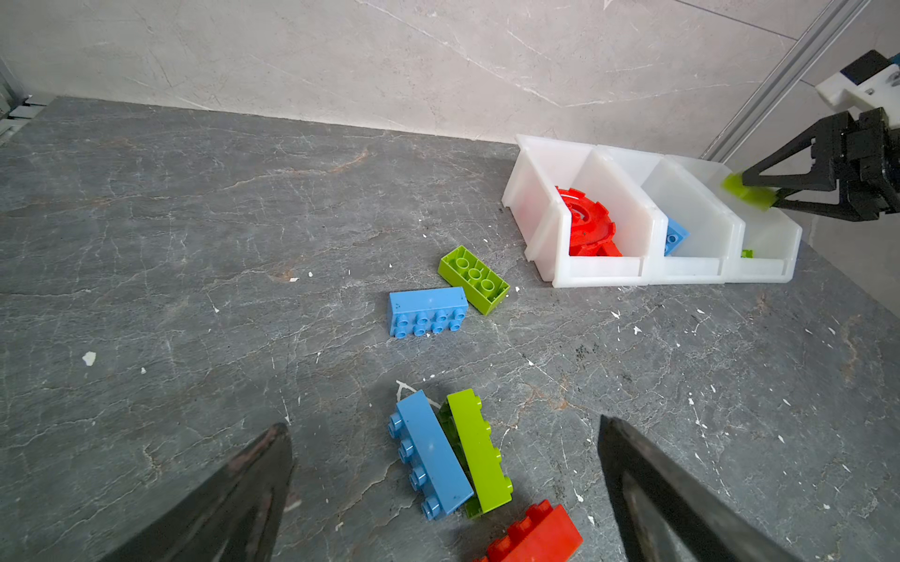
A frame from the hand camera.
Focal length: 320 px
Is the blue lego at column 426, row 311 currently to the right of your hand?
no
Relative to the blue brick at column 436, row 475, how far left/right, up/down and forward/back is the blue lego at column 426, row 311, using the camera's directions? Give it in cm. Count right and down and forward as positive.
(-1.1, -7.9, +7.2)
